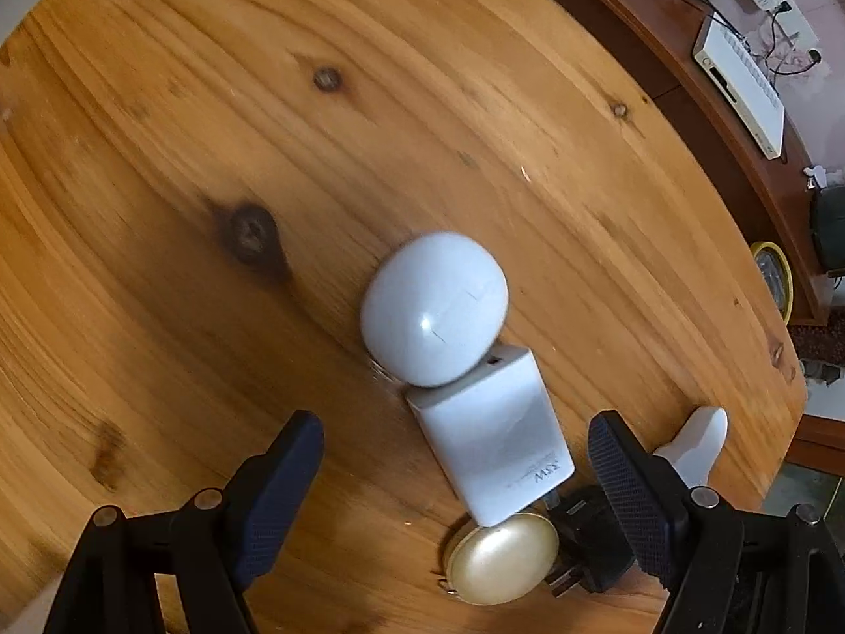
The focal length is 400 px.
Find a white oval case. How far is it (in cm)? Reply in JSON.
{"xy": [432, 307], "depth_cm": 12.8}
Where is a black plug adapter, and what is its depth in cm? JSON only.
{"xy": [588, 538], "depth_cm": 15.3}
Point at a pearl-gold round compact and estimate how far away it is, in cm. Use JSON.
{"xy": [503, 558], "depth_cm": 14.5}
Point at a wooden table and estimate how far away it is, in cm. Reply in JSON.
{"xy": [255, 148], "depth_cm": 12.7}
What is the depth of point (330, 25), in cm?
13.3
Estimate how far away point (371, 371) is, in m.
0.14
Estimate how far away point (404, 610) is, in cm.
14.9
